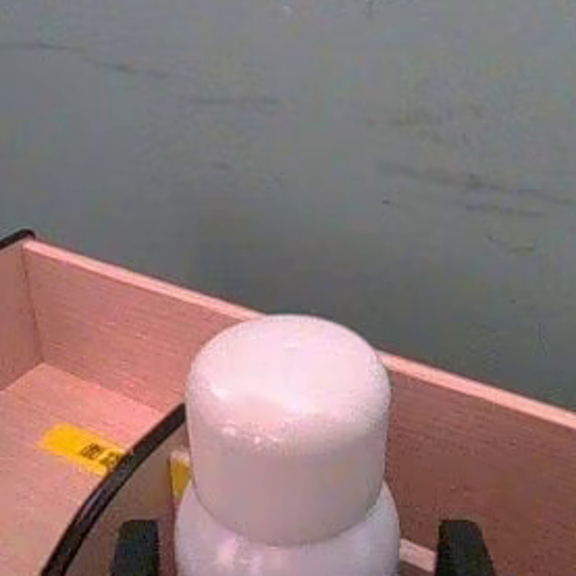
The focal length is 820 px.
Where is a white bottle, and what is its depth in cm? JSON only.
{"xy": [288, 537], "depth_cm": 13.9}
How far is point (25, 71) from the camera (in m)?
0.392
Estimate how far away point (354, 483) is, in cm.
13.7
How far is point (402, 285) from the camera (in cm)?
31.6
